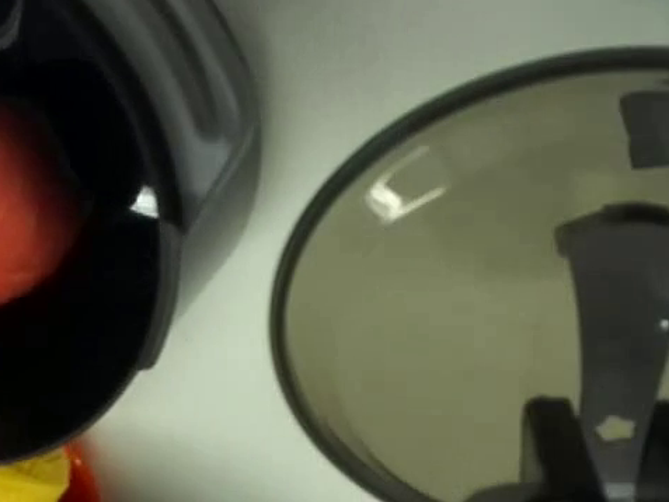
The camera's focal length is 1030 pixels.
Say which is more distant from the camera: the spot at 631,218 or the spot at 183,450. Of the spot at 631,218 and the spot at 183,450, the more distant from the viewpoint is the spot at 183,450.
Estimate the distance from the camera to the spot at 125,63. The depth of the spot at 125,63 is 0.186 m.
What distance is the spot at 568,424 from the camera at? The depth at the spot at 568,424 is 0.152 m.
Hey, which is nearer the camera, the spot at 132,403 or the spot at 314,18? For the spot at 132,403 versus the spot at 314,18, closer to the camera is the spot at 314,18.
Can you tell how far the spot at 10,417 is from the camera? The distance between the lens and the spot at 10,417 is 0.237 m.
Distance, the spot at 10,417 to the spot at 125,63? The vector from the spot at 10,417 to the spot at 125,63 has a length of 0.094 m.
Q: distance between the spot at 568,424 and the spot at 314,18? The estimated distance from the spot at 314,18 to the spot at 568,424 is 0.150 m.
